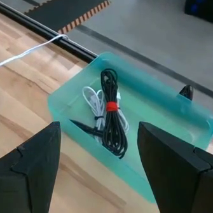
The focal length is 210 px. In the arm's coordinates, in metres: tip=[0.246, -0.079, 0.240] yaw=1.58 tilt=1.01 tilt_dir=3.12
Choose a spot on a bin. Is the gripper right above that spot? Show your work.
Bin: at (186, 120)
Spot straight below the gripper: (83, 212)
Offset right in the image ≈ 0.204 m
Offset up in the image ≈ 0.161 m
Image right, in the arm's axes = (cos(yaw), sin(yaw)) = (cos(1.58), sin(1.58)) = (-0.009, 1.000)
Image up, in the arm's axes = (-sin(yaw), cos(yaw)) = (-1.000, -0.009)
Move = offset right · image right + offset up · image up = 0.204 · (-0.009, 1.000) + 0.161 · (-1.000, -0.009) = (-0.163, 0.203) m
Target = tip + move = (0.246, -0.079) + (-0.163, 0.203) = (0.083, 0.124) m
Distance to move = √((-0.163)² + 0.203²) = 0.260 m
Lined up (within 0.02 m)? 0.260 ≥ 0.02, so no
